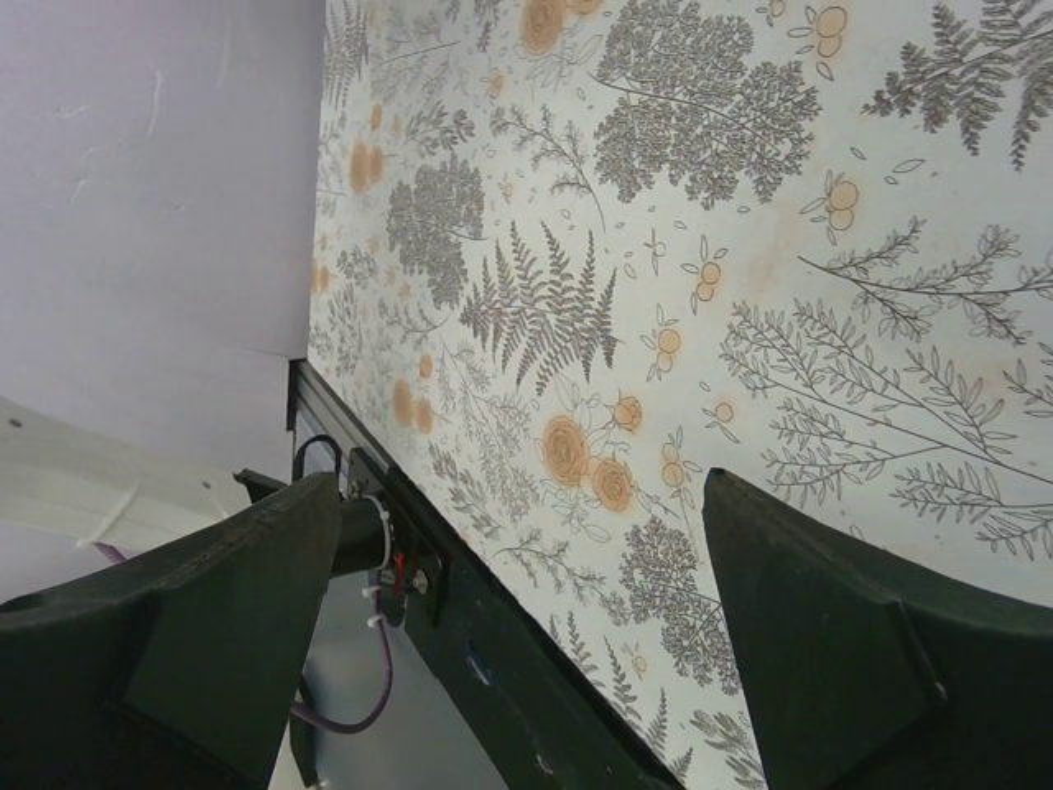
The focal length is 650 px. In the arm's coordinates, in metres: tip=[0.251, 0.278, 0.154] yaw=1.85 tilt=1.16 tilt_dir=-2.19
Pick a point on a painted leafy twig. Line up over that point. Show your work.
Painted leafy twig: at (714, 119)
Spot straight below the gripper: (848, 440)
Gap right in the image ≈ -0.058 m
Gap up in the image ≈ 0.126 m
Image right, in the arm's axes = (cos(yaw), sin(yaw)) = (cos(1.85), sin(1.85)) = (-0.276, 0.961)
Image up, in the arm's axes = (-sin(yaw), cos(yaw)) = (-0.961, -0.276)
Move = gap right × image right + gap up × image up = -0.058 × (-0.276, 0.961) + 0.126 × (-0.961, -0.276) = (-0.105, -0.091) m
Target = tip + move = (0.251, 0.278) + (-0.105, -0.091) = (0.146, 0.187) m
Length of the move = √((-0.105)² + (-0.091)²) = 0.139 m
Lined up before moving (within 0.02 m)? 0.139 ≥ 0.02, so no
